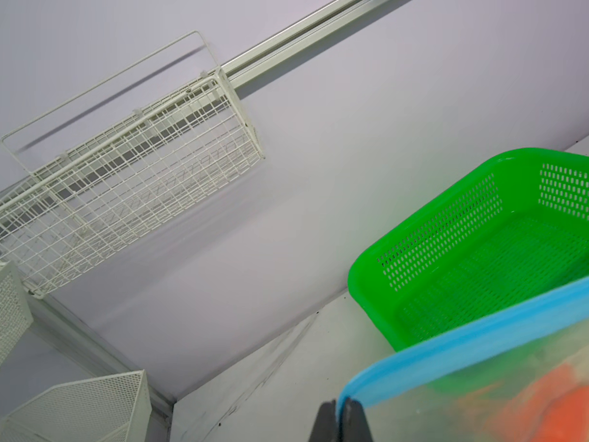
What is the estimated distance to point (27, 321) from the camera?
1.152ft

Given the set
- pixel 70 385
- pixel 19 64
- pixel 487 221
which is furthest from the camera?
pixel 487 221

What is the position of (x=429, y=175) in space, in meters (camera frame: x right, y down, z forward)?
(0.248, -0.078, 0.570)

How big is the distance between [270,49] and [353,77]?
12.7 cm

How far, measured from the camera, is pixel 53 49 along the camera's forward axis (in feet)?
1.410

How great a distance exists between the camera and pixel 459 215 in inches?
20.15

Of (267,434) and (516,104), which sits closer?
(267,434)

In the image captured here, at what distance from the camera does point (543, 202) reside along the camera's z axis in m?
0.484

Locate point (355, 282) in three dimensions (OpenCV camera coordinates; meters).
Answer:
(0.091, 0.085, 0.466)

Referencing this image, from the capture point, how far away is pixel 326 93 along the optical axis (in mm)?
495

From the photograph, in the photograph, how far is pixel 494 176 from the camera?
507 millimetres

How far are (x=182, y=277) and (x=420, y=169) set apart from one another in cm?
44.5

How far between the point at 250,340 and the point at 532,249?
1.692ft

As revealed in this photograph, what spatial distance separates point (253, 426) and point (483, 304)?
14.94 inches

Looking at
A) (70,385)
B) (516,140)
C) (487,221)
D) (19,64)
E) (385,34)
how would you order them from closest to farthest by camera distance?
(70,385) → (19,64) → (385,34) → (487,221) → (516,140)

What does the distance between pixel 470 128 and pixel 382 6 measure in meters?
0.246

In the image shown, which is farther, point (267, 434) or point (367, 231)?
point (367, 231)

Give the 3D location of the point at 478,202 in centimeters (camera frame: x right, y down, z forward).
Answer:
(31.2, -3.0, 51.3)

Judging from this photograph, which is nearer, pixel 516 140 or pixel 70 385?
pixel 70 385

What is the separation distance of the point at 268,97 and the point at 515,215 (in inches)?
17.48

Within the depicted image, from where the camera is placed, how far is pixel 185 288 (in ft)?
1.908

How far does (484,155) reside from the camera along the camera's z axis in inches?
22.53

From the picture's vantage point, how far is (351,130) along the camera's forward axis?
52.1 centimetres
